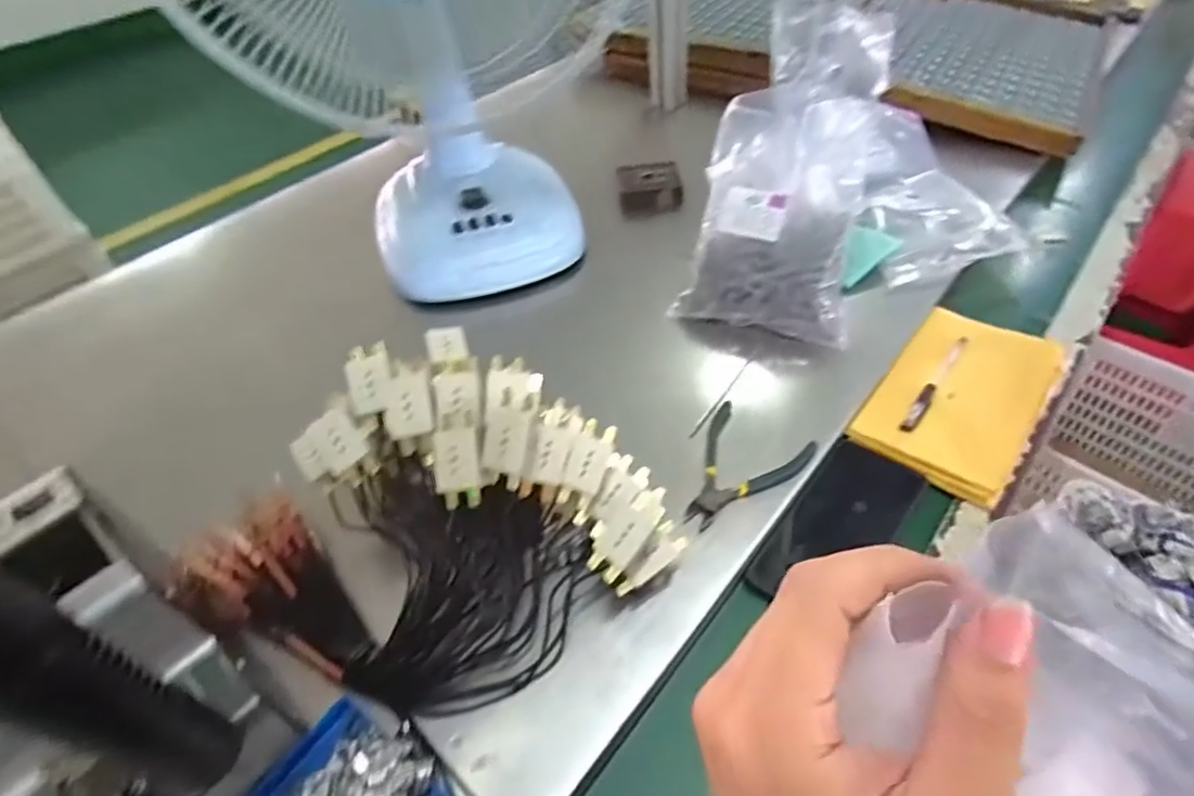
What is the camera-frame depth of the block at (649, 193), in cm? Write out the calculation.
Edge pixels: (618, 194), (683, 186)
True size across the view ≈ 8.5 cm
Apparent size = √((683 − 618)² + (194 − 186)²) = 65 px
Focal length ≈ 650 px
Distance = focal length × true size ÷ apparent size = 650 × 8.5 ÷ 65 = 85.0 cm
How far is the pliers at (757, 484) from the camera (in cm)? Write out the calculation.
Edge pixels: (732, 410), (685, 514)
True size across the view ≈ 9.3 cm
Apparent size = √((732 − 685)² + (514 − 410)²) = 114 px
Distance = focal length × true size ÷ apparent size = 650 × 9.3 ÷ 114 = 53.0 cm
